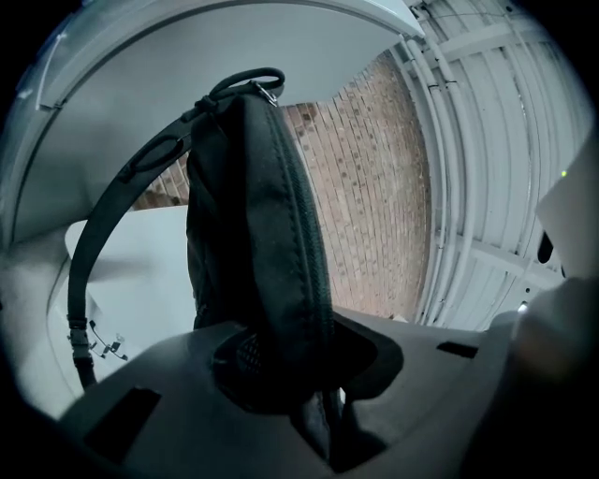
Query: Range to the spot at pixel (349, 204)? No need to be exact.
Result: 33 inches
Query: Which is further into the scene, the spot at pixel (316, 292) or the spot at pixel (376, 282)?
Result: the spot at pixel (376, 282)
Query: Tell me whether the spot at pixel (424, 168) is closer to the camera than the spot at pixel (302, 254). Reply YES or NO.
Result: NO
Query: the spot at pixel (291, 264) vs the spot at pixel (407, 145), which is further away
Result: the spot at pixel (407, 145)
